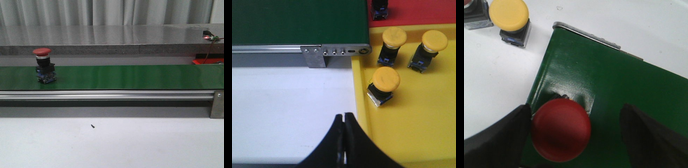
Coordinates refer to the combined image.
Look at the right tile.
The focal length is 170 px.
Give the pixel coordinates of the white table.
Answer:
[495,81]

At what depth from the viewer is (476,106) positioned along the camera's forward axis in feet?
0.76

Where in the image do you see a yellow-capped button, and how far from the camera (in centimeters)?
(511, 19), 17.6 centimeters

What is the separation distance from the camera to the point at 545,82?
183 mm

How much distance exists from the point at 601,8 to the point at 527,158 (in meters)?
0.24

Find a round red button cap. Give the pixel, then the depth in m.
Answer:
(561, 129), 0.114 m

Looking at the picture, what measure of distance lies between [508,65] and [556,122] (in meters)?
0.16

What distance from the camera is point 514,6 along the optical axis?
17.7cm

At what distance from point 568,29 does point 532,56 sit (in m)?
0.09

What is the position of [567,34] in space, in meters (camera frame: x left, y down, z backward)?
(0.010, -0.046, -0.191)

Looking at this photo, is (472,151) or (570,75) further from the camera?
(570,75)

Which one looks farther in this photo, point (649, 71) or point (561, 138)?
point (649, 71)

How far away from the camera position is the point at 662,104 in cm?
20.6

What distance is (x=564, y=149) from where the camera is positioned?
4.47 inches

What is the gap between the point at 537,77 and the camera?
0.19 meters

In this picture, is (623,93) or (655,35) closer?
(623,93)

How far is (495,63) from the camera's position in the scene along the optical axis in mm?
240

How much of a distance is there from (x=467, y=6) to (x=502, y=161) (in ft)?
0.55

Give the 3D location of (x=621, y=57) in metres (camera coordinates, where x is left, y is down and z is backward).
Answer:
(-0.053, -0.022, -0.201)

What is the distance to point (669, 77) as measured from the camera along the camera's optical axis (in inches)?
8.31
